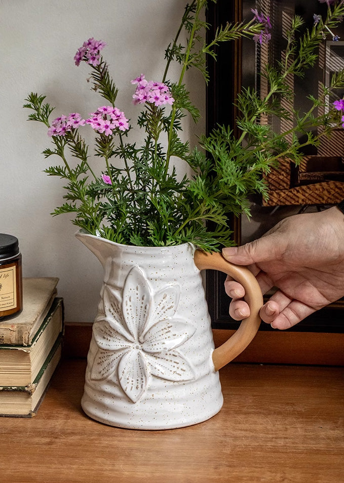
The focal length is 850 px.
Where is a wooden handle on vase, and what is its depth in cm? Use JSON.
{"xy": [249, 297], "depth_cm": 91.2}
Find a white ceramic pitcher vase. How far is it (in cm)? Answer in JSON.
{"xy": [158, 336], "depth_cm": 89.1}
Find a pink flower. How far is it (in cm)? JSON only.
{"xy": [151, 92], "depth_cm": 86.5}
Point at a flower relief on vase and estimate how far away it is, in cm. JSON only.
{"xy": [140, 335], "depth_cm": 89.2}
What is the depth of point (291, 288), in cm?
100.7
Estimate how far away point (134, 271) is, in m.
0.89
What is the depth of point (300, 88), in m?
1.00
